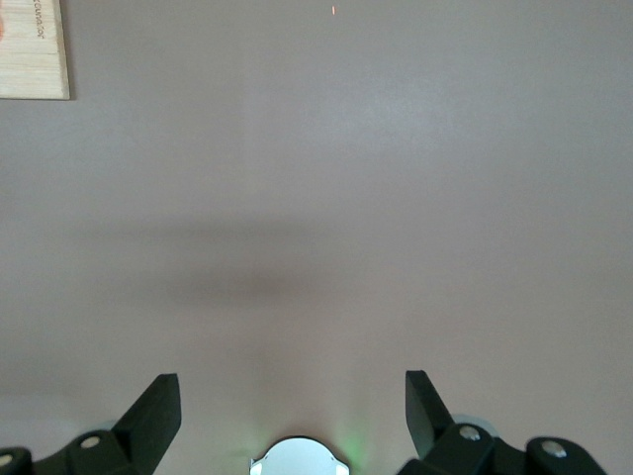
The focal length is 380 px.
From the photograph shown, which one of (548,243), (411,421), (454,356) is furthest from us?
(454,356)

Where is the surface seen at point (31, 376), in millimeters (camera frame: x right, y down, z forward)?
(-534, 255, 704)

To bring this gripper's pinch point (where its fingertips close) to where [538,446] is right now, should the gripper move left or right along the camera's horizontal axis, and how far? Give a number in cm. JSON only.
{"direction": "right", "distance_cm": 6.7}

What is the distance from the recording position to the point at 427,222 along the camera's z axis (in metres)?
0.628

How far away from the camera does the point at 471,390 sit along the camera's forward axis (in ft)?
2.263

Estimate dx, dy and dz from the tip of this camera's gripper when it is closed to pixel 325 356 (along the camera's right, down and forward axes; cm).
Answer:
(2.3, 15.0, 51.8)

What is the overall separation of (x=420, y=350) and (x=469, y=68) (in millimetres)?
469

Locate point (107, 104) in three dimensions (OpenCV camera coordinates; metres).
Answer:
(-0.335, -0.213, 0.601)

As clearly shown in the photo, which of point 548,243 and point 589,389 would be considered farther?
point 589,389

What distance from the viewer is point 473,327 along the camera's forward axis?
66.4 cm

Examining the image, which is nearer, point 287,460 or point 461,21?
point 461,21

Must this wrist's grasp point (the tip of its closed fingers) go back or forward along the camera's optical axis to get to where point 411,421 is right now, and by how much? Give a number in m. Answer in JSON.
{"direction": "back", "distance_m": 0.026}

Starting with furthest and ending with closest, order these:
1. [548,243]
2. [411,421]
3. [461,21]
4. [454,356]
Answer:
1. [454,356]
2. [548,243]
3. [461,21]
4. [411,421]

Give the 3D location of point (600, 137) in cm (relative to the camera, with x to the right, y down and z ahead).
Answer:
(44.2, -16.0, 59.4)

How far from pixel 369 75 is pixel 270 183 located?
0.226 m

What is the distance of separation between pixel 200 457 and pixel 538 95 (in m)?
0.870

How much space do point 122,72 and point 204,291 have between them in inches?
14.67

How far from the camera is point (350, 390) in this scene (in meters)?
0.695

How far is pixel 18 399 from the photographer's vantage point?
714mm

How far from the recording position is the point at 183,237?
0.643 metres

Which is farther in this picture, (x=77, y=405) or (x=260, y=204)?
(x=77, y=405)

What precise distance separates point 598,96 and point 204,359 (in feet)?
2.555

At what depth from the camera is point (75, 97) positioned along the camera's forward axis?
600 mm

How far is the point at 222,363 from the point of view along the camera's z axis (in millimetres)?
689

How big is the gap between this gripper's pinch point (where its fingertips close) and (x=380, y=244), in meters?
0.490

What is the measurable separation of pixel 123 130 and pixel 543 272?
28.78 inches

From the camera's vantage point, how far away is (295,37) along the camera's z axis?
574mm
